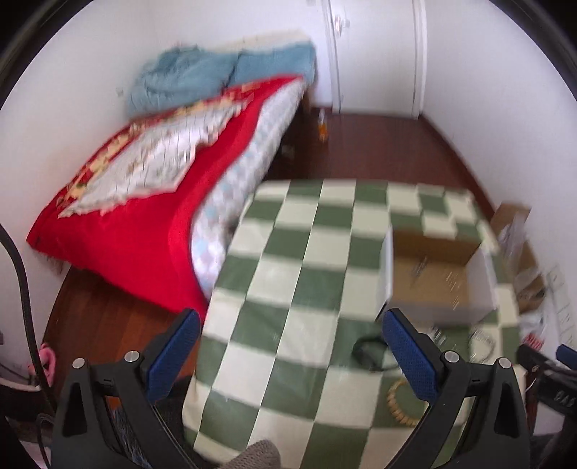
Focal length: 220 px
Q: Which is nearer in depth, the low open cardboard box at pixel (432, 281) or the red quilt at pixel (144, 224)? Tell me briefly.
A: The low open cardboard box is closest.
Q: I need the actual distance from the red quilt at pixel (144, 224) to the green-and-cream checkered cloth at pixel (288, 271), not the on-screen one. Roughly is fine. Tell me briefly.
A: About 36 centimetres.
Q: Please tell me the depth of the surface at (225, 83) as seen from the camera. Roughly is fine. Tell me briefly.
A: Maybe 144 centimetres.
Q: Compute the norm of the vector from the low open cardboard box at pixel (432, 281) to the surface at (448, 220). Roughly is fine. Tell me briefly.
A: About 17 centimetres apart.
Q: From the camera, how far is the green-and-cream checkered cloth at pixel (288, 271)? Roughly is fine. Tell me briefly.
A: 38 centimetres, roughly.
